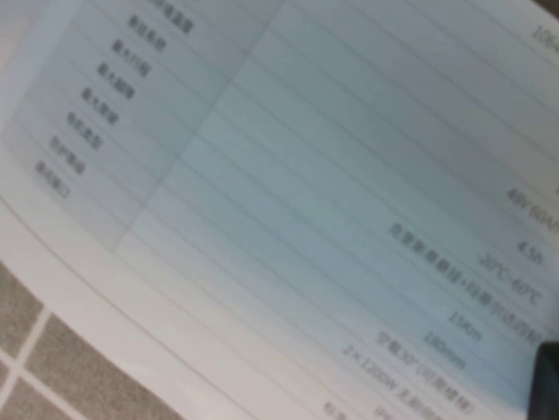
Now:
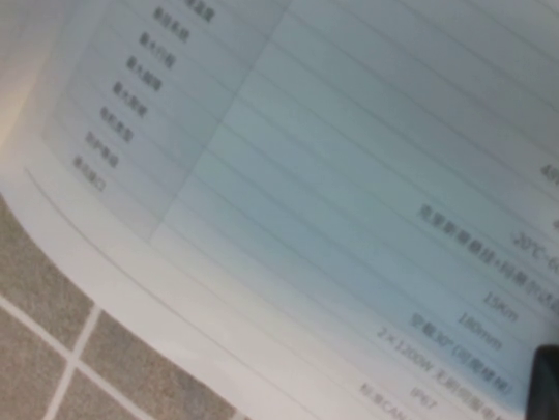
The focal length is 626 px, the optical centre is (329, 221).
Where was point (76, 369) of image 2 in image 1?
[19, 378]
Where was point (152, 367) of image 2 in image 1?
[103, 376]
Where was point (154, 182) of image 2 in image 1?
[120, 182]
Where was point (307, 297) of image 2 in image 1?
[274, 303]
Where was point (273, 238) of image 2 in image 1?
[242, 242]
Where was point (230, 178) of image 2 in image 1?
[200, 182]
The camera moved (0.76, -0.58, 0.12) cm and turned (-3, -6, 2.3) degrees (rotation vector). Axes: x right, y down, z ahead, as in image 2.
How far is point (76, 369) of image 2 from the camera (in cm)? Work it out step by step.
In image 1: (19, 378)
Lens distortion: small
Corrected for the turn = (19, 378) rotated by (3, 6, -2.3) degrees = (105, 348)
Shift in x = 105 - 76 = 29 px
Pixels from centre = 105 - 329 = -224 px
Depth = (focal length * move right - pixels from centre * move ahead) / shift = (626 * 0.76 - (-224) * 0.12) / 29 = (475.76 - (-26.88)) / 29 = 502.64 / 29 = 17.3 cm
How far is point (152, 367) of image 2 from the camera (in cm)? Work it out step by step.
In image 1: (103, 376)
Lens distortion: small
Corrected for the turn = (103, 376) rotated by (3, 6, -2.3) degrees = (182, 345)
Shift in x = 182 - 152 = 30 px
Pixels from centre = 182 - 329 = -147 px
Depth = (focal length * move right - pixels from centre * move ahead) / shift = (626 * 0.76 - (-147) * 0.12) / 30 = (475.76 - (-17.64)) / 30 = 493.4 / 30 = 16.4 cm
